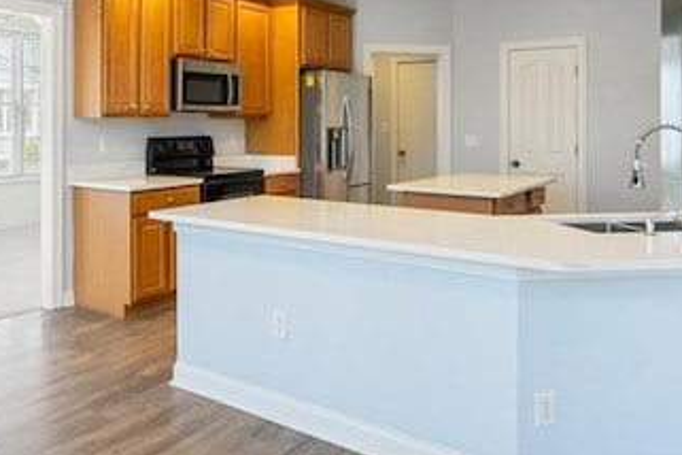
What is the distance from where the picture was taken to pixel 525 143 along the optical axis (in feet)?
21.8

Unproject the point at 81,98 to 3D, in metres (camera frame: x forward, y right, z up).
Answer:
(4.50, -1.78, 0.88)

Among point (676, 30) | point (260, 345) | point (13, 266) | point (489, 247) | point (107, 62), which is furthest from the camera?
point (676, 30)

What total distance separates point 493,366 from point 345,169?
153 inches

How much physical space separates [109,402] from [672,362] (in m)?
2.27

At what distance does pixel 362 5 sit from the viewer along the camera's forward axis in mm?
6559

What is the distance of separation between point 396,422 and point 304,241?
2.48ft

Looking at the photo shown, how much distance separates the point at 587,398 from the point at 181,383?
5.87 ft

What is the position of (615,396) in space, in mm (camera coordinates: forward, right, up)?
(2510, 905, -556)

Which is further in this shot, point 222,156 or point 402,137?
point 402,137

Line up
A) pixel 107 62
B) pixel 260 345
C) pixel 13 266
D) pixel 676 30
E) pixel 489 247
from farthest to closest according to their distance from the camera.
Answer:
pixel 676 30
pixel 13 266
pixel 107 62
pixel 260 345
pixel 489 247

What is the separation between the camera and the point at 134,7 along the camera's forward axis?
15.0ft

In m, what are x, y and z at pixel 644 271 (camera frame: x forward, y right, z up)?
(2.30, 0.93, -0.13)

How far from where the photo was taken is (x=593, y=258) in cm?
221

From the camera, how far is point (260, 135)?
620cm

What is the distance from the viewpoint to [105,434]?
2799 mm

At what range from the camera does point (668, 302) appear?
2507 mm

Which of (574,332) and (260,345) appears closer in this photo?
(574,332)

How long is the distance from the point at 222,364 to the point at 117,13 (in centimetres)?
261

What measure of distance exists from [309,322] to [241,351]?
0.42 meters

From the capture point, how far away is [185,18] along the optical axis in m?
5.02

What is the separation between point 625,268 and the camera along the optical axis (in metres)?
2.21

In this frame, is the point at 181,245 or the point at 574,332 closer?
the point at 574,332
